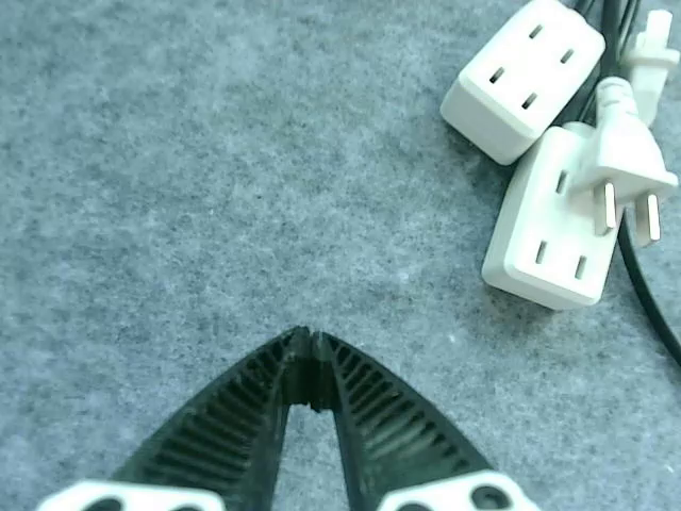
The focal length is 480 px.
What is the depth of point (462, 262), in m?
0.146
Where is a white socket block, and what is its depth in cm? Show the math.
Location: (547, 256)
Edge pixels: (535, 302), (591, 127)
Span in the image = √((591 - 535)² + (302 - 127)²) = 184 px
True span ≈ 5.4 cm
Depth = focal length · true span / span in the image = 480 · 5.4 / 184 = 14.1 cm
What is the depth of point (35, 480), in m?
0.129
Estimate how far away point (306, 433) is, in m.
0.135
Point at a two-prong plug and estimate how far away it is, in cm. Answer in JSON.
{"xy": [623, 169], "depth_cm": 12.1}
